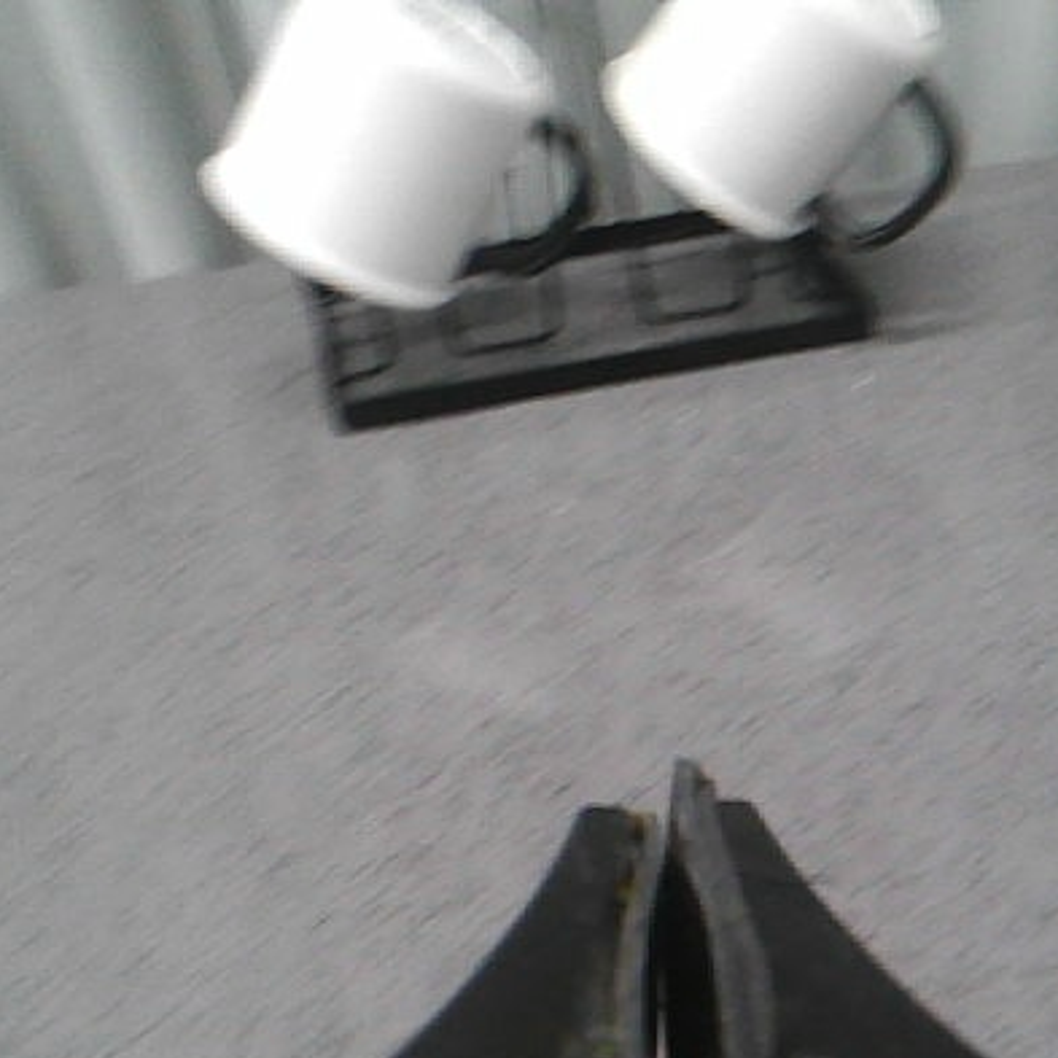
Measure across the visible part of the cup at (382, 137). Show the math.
Real size ≈ 12.3 cm
Edges: (259, 69), (567, 240)
Apparent size = √((567 − 259)² + (240 − 69)²) = 352 px
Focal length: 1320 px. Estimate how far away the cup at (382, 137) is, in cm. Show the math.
Depth = focal length × real size ÷ apparent size = 1320 × 12.3 ÷ 352 = 46.1 cm
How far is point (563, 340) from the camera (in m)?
0.562
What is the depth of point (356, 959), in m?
0.325
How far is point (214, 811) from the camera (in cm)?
36.8
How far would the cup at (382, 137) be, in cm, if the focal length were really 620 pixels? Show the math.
Depth = focal length × real size ÷ apparent size = 620 × 12.3 ÷ 352 = 21.7 cm
